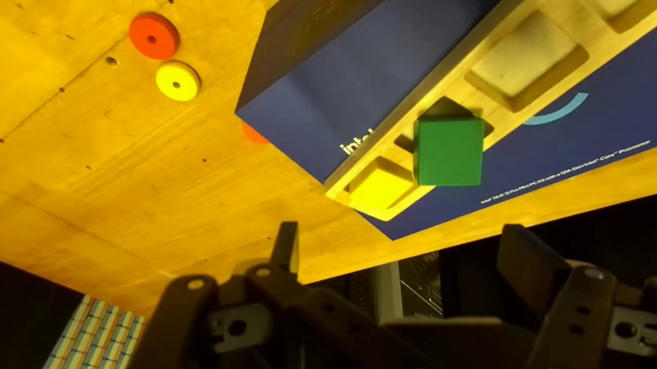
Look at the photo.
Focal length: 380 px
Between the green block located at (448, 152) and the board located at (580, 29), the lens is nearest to the board.
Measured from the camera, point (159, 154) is 42 centimeters away.
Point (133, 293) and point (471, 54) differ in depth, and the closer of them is point (471, 54).
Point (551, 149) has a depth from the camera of 23 centimeters.
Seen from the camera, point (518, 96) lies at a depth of 19 centimeters.
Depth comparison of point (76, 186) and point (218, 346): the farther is point (76, 186).
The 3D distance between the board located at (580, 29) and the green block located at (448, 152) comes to 7 centimeters.
